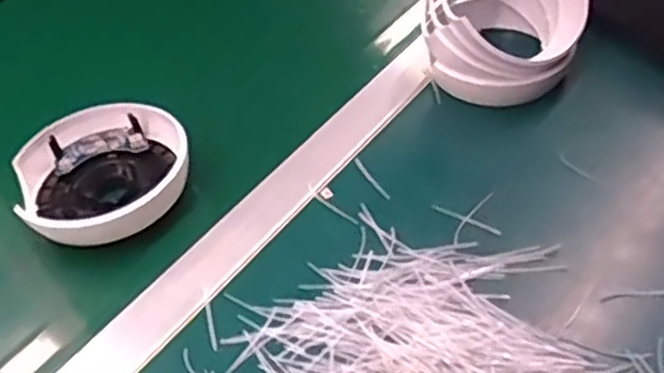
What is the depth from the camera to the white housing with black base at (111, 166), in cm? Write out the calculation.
Opposite edges: (12, 167), (189, 167)
Physical size across the view ≈ 12.1 cm
Size in the image = 189 - 12 = 177 px
Focal length ≈ 740 px
Depth = focal length * physical size / size in the image = 740 * 12.1 / 177 = 50.6 cm
